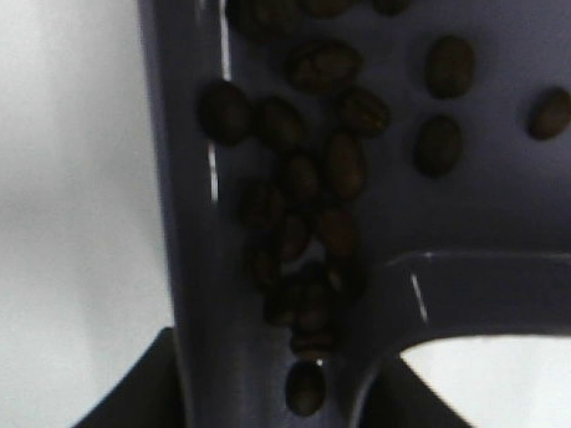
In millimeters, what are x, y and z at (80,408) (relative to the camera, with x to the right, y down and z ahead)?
(-47, 45, 141)

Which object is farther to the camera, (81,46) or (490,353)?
(490,353)

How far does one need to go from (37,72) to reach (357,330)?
0.074 metres

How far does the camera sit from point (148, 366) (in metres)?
0.098

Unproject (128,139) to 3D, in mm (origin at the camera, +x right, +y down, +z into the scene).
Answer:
(-29, -14, 114)

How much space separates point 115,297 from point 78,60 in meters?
0.050

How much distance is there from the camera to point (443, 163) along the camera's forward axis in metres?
0.114

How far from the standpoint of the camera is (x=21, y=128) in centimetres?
11.0

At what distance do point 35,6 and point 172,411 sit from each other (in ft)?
0.227

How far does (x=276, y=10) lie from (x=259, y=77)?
1.4 centimetres

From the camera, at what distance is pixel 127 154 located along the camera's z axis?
0.378 feet

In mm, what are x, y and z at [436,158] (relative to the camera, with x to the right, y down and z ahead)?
(28, -10, 114)

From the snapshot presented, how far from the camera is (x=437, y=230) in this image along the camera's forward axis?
0.405 feet

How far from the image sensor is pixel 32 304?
0.126m

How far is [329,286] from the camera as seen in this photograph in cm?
12.1

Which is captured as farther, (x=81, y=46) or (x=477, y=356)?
(x=477, y=356)

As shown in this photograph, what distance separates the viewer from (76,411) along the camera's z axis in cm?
14.1

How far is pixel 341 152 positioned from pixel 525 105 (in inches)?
1.37

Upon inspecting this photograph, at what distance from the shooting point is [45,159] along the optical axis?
113 mm
